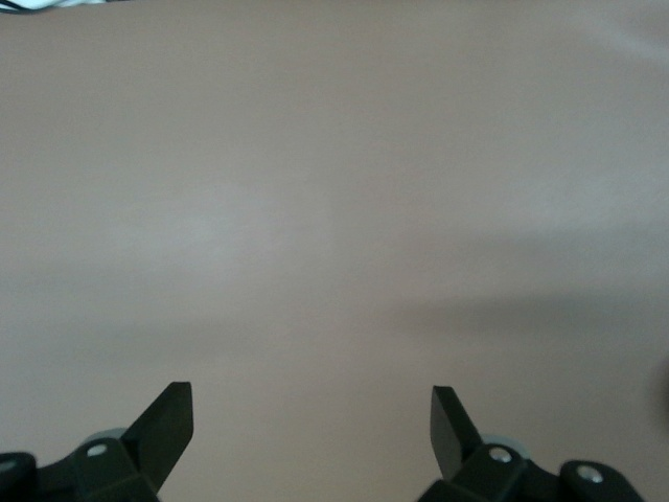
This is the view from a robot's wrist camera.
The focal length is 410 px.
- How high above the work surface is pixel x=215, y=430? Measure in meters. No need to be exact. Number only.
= 0.00
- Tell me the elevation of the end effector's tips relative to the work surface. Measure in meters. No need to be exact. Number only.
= 0.29
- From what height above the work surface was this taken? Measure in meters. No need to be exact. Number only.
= 0.45
